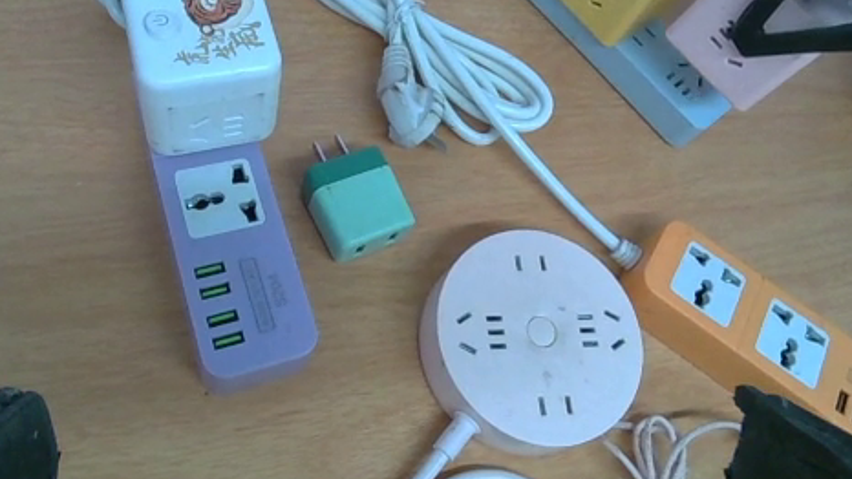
Question: In image coordinates where y increases downward, which object has the smaller y value: the green adapter or the purple power strip? Format: JSON
Answer: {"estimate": "the green adapter"}

Question: From the camera's perspective, should a hand pushing the purple power strip sideways away from the gripper start on its right or left side? Format: JSON
Answer: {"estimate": "right"}

Question: Which side of the purple power strip would you tap to send it away from the middle of the picture, left or right? Format: JSON
Answer: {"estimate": "right"}

